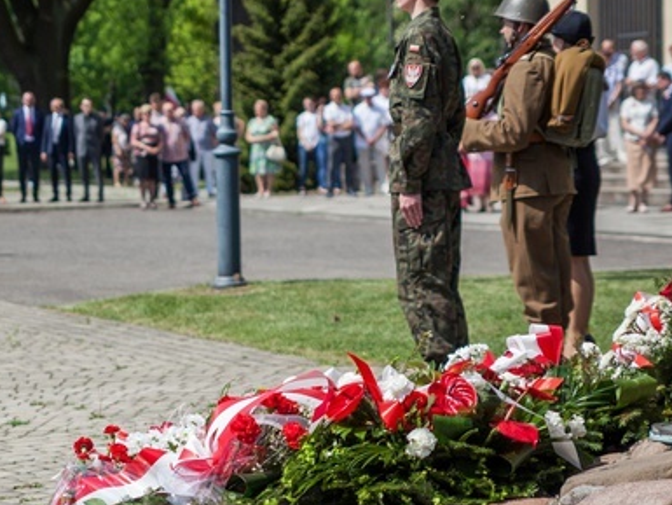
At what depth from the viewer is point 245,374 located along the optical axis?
9815 millimetres

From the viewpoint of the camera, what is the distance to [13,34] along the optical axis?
41826mm

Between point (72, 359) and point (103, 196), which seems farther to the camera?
point (103, 196)

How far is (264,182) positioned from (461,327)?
24.6m

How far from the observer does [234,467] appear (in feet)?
18.1

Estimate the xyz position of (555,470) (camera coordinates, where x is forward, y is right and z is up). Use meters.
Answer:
(5.58, 0.73, -0.73)

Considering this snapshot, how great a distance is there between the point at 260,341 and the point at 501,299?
2.37 metres

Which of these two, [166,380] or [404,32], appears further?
[166,380]

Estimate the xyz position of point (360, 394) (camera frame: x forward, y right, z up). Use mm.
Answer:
(5625, 82, -479)

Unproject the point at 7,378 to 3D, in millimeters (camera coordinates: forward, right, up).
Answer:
(10296, -2056, -788)

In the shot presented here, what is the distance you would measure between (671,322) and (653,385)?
59cm

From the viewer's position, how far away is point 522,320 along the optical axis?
448 inches

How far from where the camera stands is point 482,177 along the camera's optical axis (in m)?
25.7

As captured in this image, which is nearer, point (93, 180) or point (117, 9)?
point (93, 180)

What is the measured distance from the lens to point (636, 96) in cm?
2334

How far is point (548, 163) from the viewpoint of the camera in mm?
8587

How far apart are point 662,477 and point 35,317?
8.95 m

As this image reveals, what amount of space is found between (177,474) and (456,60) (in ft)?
10.1

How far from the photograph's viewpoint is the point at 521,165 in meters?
8.60

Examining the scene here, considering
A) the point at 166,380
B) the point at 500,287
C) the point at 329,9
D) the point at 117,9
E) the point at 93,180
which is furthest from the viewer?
the point at 117,9

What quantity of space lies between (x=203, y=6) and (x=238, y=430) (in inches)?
2383

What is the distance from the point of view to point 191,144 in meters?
32.2

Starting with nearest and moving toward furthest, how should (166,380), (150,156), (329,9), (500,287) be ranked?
1. (166,380)
2. (500,287)
3. (150,156)
4. (329,9)
